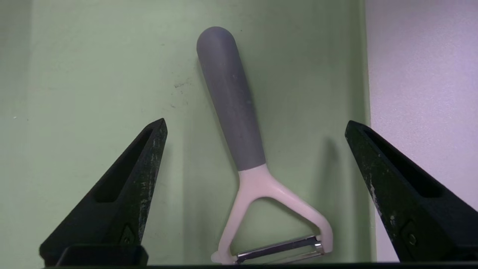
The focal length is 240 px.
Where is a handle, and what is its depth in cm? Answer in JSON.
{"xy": [216, 48], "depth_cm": 13.3}
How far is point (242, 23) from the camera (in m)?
0.154
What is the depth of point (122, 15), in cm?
16.5
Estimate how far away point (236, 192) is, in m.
0.148
